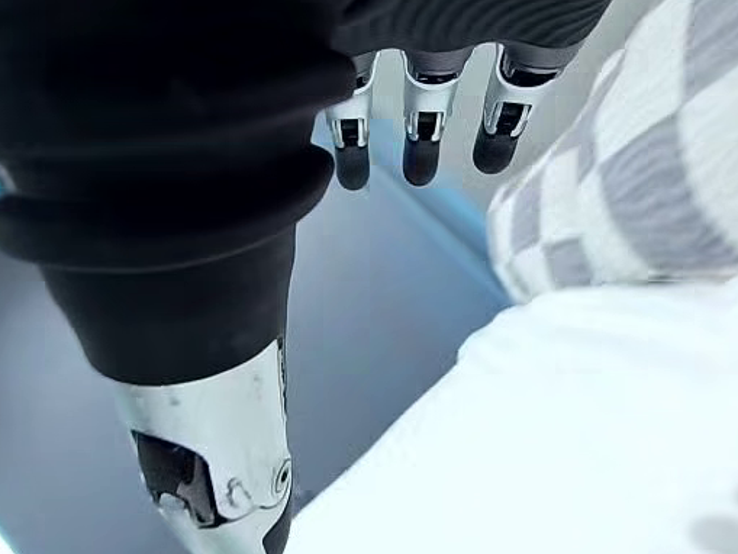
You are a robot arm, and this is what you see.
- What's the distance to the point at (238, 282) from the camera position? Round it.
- 6 centimeters.
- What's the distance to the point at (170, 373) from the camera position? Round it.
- 6 centimeters.
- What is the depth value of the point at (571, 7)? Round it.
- 8 centimeters.
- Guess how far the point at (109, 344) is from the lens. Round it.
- 6 centimeters.
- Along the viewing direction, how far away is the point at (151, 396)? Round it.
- 6 centimeters.
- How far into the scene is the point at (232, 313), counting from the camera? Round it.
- 6 centimeters.
